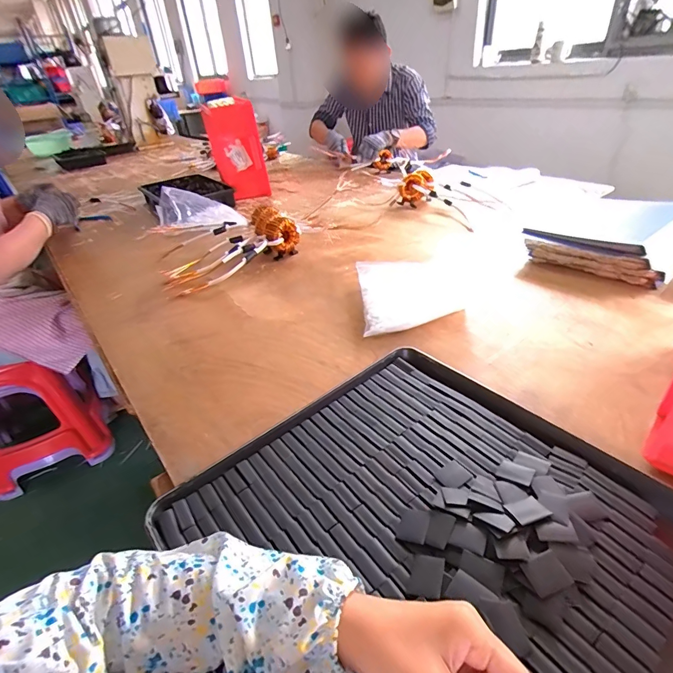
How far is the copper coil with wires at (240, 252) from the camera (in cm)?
94.3
